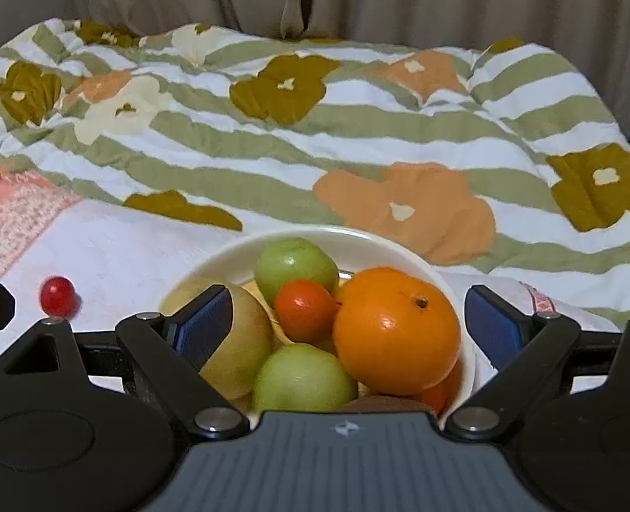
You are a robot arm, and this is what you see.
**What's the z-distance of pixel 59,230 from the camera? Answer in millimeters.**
approx. 389 millimeters

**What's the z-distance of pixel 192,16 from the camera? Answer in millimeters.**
approx. 1282 millimeters

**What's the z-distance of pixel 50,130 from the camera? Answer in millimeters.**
approx. 915 millimeters

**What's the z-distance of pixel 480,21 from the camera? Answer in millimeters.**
approx. 1068 millimeters

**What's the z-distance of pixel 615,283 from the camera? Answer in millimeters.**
approx. 463 millimeters

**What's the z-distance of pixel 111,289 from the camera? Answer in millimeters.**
approx. 335 millimeters

